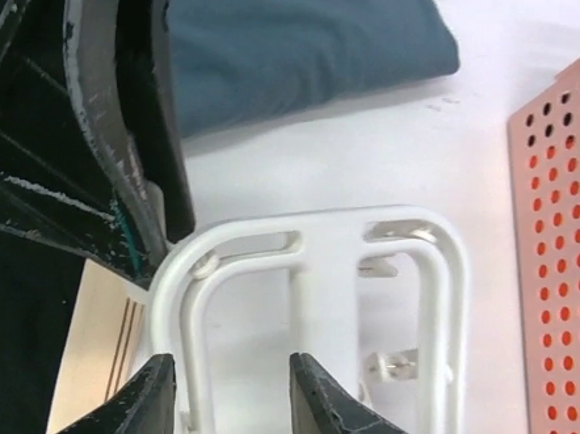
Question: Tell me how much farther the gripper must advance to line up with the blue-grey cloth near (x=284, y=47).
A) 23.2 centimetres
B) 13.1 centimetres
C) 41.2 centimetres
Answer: A) 23.2 centimetres

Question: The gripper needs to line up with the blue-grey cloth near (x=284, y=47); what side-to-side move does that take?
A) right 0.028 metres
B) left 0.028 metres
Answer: A) right 0.028 metres

